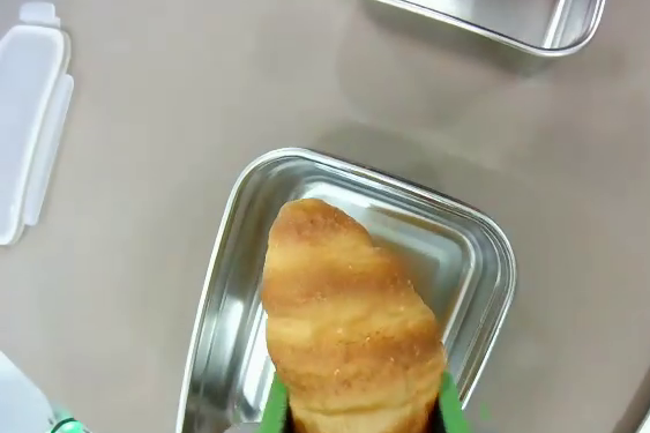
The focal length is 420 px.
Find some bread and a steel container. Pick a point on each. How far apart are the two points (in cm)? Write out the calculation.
Bread: at (345, 348), depth ≈ 11.2 cm
Steel container: at (478, 266), depth ≈ 21.3 cm
Difference across the image ≈ 6.6 cm
Depth difference = 21.3 - 11.2 = 10.1 cm
Total distance = √(difference across the image² + depth difference²) = √(6.6² + 10.1²) = 12.1 cm
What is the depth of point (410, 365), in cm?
11.6
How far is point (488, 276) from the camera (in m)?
0.214
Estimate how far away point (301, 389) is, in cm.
11.3
